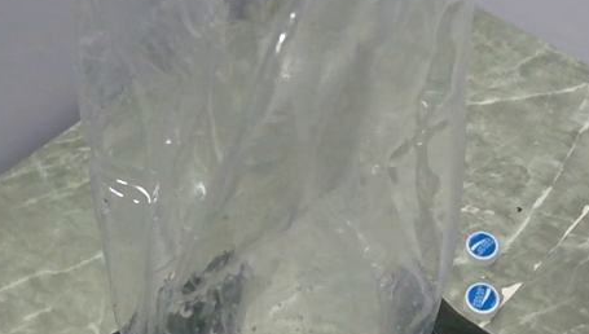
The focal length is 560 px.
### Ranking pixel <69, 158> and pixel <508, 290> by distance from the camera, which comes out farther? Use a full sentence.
Of pixel <69, 158> and pixel <508, 290>, the one sitting further away is pixel <69, 158>.

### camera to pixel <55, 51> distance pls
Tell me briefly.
The camera's distance to pixel <55, 51> comes out to 0.672 m.

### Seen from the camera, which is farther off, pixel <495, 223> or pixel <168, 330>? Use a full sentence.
Comparing pixel <495, 223> with pixel <168, 330>, the object at greater depth is pixel <495, 223>.

